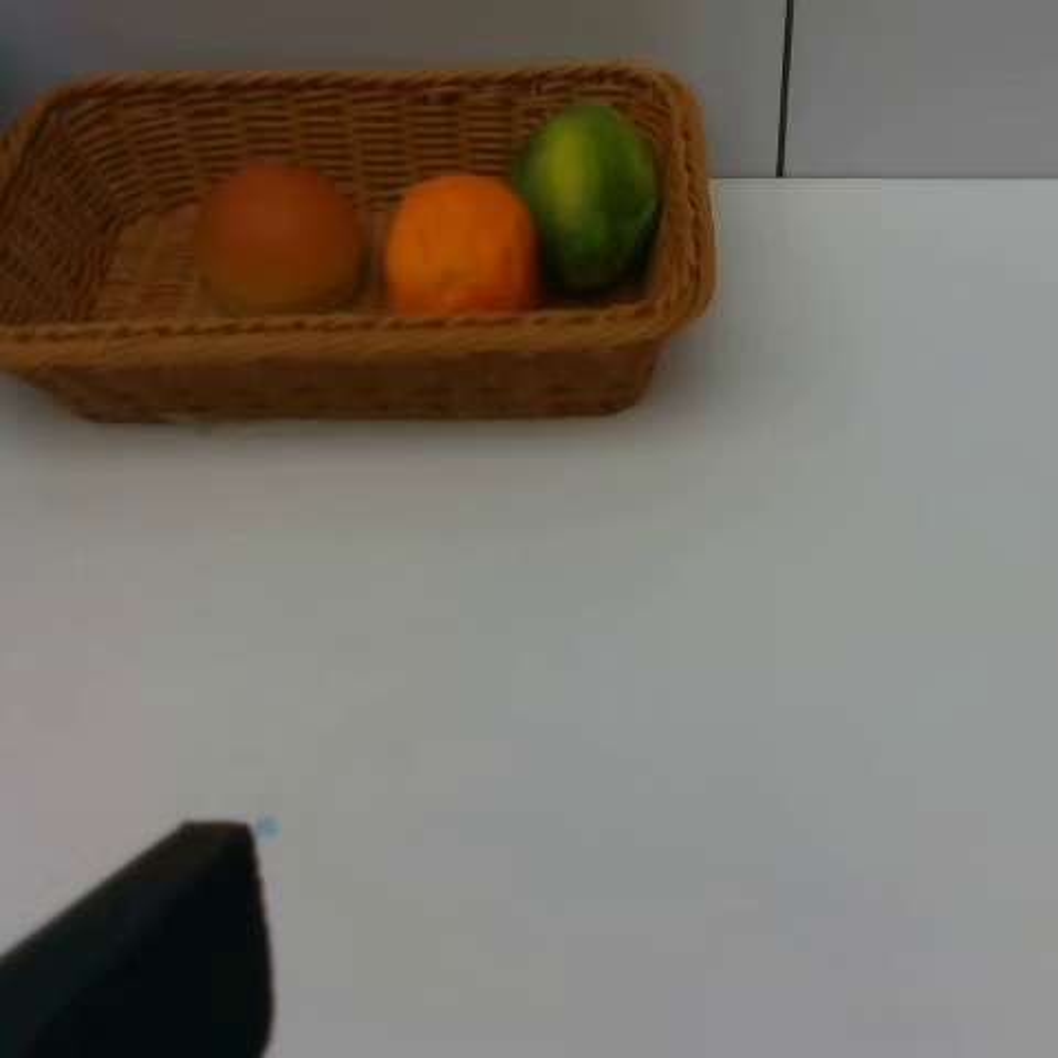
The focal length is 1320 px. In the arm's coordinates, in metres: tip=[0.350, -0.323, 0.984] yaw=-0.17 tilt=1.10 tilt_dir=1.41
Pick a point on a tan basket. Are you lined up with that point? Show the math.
Tan basket: pixel (351, 364)
Spot straight below the gripper: below the image
Error right in the image ≈ -0.138 m
Error up in the image ≈ 0.315 m
Image right, in the arm's axes = (cos(yaw), sin(yaw)) = (cos(-0.17), sin(-0.17)) = (0.986, -0.169)
Image up, in the arm's axes = (-sin(yaw), cos(yaw)) = (0.169, 0.986)
Move = error right * image right + error up * image up = -0.138 * (0.986, -0.169) + 0.315 * (0.169, 0.986) = (-0.083, 0.334) m
Target = tip + move = (0.350, -0.323) + (-0.083, 0.334) = (0.267, 0.011) m
Length of the move = sqrt((-0.083)^2 + 0.334^2) = 0.344 m
Lined up (within 0.02 m)? 0.344 >= 0.02, so no
